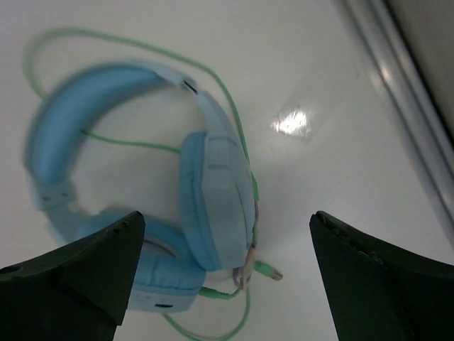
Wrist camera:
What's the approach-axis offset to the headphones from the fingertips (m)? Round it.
around 0.05 meters
